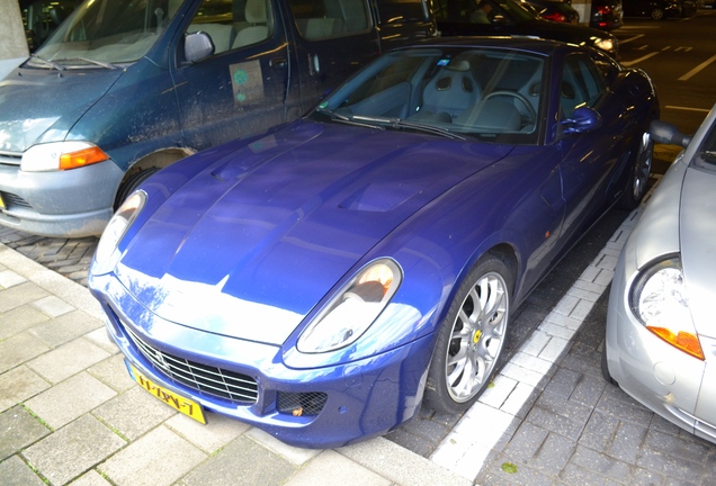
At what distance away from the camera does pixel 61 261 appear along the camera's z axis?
14.1 ft

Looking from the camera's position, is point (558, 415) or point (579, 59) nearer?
point (558, 415)

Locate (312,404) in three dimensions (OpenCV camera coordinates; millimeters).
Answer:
(-160, 568, 2225)

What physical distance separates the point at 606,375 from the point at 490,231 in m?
0.91

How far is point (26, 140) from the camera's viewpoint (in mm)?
3889

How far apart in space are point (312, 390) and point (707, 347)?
1359 millimetres

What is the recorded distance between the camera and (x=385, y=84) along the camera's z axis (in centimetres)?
376

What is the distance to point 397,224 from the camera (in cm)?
246

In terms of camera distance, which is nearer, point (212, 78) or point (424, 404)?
point (424, 404)

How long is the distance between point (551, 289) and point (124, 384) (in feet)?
7.87

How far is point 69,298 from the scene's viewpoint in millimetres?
3740

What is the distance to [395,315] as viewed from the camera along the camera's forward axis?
2180mm

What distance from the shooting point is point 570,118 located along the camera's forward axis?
3.36m

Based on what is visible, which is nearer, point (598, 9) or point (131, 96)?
point (131, 96)

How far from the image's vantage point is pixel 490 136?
3213 millimetres

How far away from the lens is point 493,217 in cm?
261

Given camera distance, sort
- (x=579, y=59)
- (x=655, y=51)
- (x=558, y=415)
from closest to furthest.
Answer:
(x=558, y=415)
(x=579, y=59)
(x=655, y=51)

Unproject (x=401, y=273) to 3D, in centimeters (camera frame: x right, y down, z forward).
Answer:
(15, 11, 225)

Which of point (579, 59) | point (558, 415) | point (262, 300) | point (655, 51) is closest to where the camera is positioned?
point (262, 300)

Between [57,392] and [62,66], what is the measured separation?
2.48m

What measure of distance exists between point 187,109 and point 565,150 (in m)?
2.49

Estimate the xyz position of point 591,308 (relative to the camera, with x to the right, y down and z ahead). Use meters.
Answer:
(1.30, 0.37, 3.52)

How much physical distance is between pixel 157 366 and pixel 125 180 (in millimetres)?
1981
